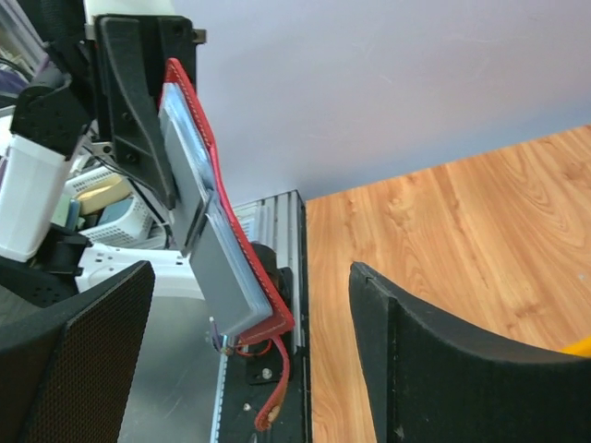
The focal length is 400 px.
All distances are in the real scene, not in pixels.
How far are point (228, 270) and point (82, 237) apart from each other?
40.8 cm

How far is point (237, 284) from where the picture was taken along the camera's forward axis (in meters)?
0.18

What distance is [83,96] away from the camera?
0.33 m

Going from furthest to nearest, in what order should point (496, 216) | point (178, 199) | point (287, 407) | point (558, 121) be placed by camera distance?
point (558, 121)
point (496, 216)
point (287, 407)
point (178, 199)

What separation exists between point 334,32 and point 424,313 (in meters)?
0.62

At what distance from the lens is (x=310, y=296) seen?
0.63 meters

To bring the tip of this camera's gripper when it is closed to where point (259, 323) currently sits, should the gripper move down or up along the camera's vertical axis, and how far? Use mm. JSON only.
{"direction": "down", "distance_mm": 29}

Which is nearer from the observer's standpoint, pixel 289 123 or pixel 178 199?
pixel 178 199

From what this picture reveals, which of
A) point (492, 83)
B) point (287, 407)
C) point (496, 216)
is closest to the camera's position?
point (287, 407)

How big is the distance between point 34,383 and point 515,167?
74.3cm

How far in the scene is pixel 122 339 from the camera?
0.11 meters

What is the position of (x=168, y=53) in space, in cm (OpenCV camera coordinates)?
(-8.2, -10.8, 24.9)

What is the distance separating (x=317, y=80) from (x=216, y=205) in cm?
54.1

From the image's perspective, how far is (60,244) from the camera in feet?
1.60

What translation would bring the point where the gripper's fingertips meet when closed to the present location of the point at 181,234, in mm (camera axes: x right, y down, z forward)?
(-51, -11, 83)

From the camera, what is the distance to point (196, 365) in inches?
24.20

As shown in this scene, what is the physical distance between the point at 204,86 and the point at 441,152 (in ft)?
1.49

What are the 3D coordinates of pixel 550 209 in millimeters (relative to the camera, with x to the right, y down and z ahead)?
(369, -17, 599)

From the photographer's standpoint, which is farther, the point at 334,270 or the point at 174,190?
the point at 334,270

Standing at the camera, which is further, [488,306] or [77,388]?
[488,306]

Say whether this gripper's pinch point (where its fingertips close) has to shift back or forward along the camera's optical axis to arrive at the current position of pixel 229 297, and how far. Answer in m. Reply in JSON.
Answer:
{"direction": "forward", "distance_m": 0.042}

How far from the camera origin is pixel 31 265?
1.474 ft

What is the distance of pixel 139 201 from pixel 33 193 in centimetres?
44.8

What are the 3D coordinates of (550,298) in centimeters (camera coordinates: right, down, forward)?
(31.3, 9.5, 50.9)

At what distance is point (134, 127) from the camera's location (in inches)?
9.91

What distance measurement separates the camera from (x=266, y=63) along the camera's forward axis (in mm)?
655

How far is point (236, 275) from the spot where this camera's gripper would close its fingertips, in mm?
38
